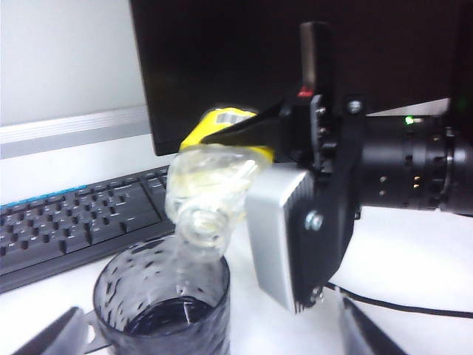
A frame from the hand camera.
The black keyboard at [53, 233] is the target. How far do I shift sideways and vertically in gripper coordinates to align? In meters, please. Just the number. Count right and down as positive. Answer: -0.186, 0.137
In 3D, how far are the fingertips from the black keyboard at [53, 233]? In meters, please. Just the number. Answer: 0.311
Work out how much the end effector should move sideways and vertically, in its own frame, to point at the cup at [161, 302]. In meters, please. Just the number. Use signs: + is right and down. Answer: -0.050, 0.115
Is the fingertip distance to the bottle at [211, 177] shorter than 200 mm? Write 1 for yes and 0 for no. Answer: 1
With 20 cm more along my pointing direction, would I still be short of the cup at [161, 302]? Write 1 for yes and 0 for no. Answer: 0
